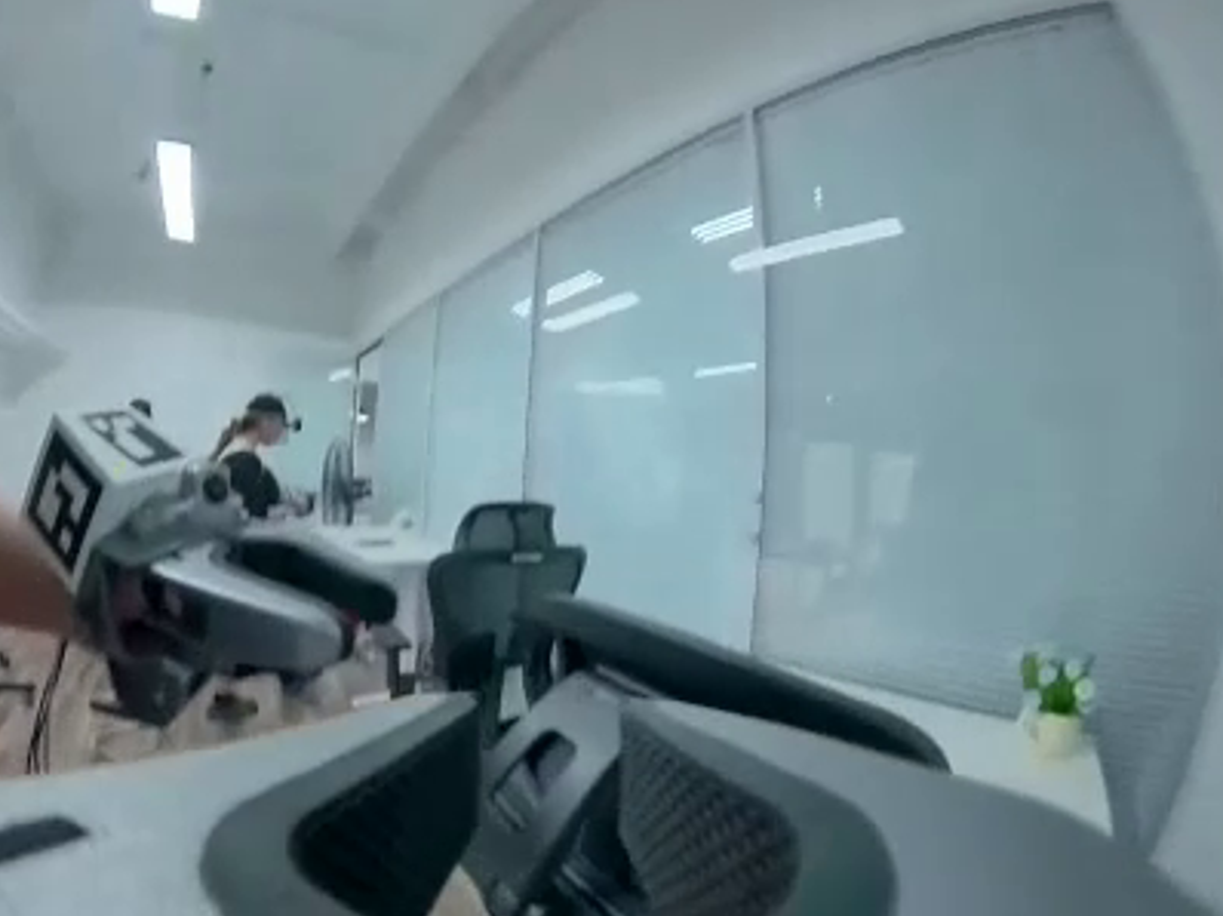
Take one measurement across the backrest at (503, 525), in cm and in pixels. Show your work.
Physical size ≈ 26.8 cm
Endpoints: (462, 525), (551, 525)
Size in the image = 551 - 462 = 89 px
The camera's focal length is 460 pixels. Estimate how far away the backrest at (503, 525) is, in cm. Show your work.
Depth = focal length * physical size / size in the image = 460 * 26.8 / 89 = 138.5 cm
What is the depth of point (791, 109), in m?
1.12
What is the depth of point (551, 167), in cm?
200.2
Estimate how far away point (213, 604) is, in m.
0.15
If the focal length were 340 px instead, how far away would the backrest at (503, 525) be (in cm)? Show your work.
Depth = focal length * physical size / size in the image = 340 * 26.8 / 89 = 102.4 cm
